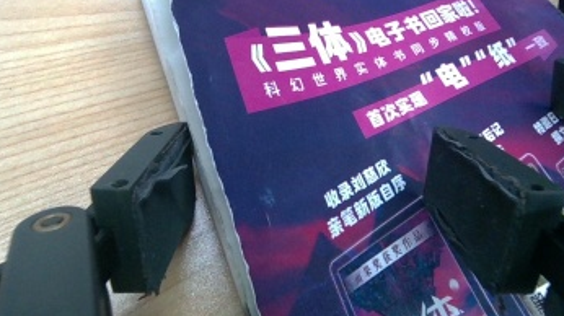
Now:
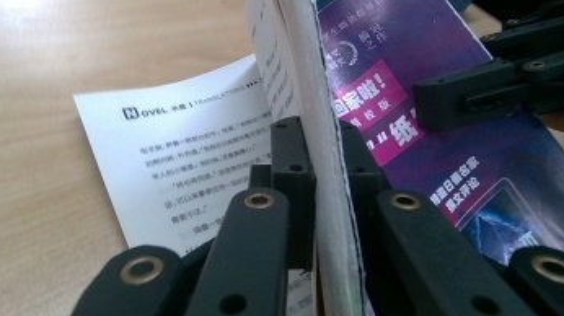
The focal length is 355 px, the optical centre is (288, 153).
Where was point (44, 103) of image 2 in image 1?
out of view
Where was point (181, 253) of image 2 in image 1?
hidden
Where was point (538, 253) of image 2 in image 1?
on the gripper
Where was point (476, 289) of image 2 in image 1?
on the gripper
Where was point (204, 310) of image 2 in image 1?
on the gripper
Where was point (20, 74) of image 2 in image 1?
out of view
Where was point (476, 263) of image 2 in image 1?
on the gripper
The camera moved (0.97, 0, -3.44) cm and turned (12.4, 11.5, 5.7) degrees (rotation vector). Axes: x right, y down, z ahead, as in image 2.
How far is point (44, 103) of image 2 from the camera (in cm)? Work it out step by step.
Same point in image 1: out of view, so can't triangulate
Depth by eye ≈ 15.7 cm
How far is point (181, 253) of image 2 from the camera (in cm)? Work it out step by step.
Same point in image 1: hidden, so can't triangulate
Depth by eye ≈ 13.2 cm
